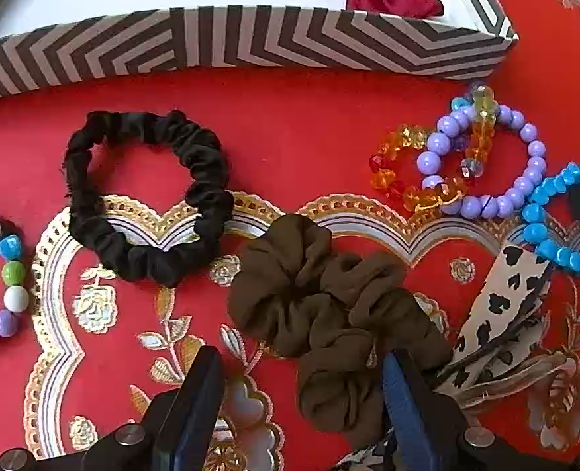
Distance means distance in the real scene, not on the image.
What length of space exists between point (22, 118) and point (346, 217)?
0.474 ft

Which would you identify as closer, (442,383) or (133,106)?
(442,383)

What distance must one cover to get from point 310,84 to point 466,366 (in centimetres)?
12.8

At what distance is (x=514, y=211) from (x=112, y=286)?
0.17m

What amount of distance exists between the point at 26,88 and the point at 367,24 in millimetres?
145

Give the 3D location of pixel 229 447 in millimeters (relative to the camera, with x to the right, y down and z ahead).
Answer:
(-21, 70, 121)

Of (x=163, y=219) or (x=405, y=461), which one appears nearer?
(x=405, y=461)

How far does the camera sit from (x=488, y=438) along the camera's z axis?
7.0cm

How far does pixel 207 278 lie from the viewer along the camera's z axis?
13.7cm

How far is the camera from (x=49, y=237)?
0.13 metres

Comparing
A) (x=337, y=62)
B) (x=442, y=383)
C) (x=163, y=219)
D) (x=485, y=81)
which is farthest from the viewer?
(x=485, y=81)

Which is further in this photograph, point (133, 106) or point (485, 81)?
point (485, 81)

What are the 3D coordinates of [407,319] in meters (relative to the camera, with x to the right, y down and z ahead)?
(0.037, 0.026, 0.124)

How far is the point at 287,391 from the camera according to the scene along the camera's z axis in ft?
0.42

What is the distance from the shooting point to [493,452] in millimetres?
66

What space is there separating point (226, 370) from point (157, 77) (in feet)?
0.40

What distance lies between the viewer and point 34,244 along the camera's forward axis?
131mm

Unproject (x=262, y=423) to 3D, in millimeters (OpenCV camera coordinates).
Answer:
(-9, 62, 125)

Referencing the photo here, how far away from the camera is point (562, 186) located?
16.6cm

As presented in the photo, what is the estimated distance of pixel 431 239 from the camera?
154mm

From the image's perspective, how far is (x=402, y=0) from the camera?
16.8cm

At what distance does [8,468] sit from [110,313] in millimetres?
73

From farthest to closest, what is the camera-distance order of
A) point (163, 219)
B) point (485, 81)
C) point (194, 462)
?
point (485, 81) > point (163, 219) > point (194, 462)
